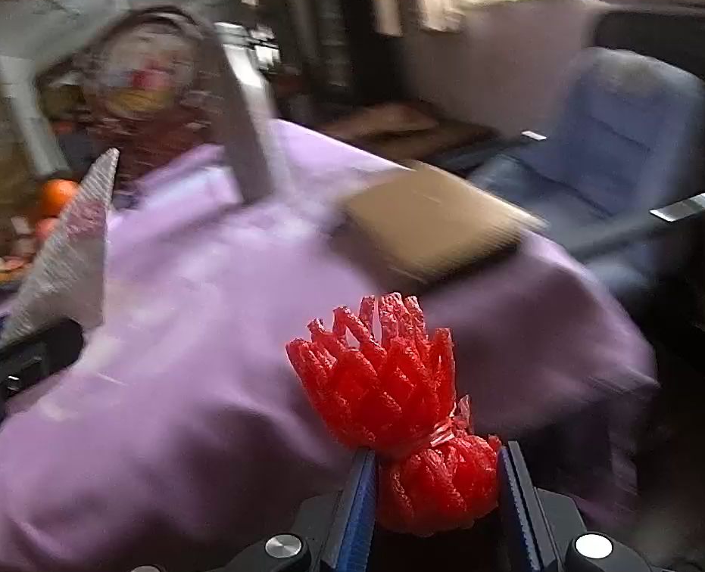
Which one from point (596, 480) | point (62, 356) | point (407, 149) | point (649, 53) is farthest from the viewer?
point (407, 149)

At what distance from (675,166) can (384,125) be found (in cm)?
115.6

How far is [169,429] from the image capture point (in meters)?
0.216

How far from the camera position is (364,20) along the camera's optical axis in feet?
5.572

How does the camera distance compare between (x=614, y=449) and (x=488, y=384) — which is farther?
(x=614, y=449)

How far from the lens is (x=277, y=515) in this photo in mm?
207

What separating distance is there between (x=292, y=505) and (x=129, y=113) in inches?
32.57

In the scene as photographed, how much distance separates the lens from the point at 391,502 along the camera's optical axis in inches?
4.32

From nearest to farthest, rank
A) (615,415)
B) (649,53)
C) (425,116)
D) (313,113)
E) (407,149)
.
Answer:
(615,415) < (649,53) < (407,149) < (425,116) < (313,113)

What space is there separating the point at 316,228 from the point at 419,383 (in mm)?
286

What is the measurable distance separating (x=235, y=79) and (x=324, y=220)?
0.670 ft

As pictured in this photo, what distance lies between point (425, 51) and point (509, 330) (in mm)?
1702

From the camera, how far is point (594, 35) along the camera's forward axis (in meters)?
0.776

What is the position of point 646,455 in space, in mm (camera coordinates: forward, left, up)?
(828, -643, -368)

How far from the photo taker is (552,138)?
0.878 m

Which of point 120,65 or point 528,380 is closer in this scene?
point 528,380

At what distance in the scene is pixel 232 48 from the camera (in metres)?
0.450

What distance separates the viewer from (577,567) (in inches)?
2.48

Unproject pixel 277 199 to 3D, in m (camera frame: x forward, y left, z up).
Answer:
(0.496, 0.083, 0.094)

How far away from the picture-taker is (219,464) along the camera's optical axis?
20.4 cm

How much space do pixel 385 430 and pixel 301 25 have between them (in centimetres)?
268.3

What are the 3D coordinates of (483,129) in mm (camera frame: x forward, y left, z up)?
(1473, -423, 540)

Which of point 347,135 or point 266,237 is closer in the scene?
point 266,237
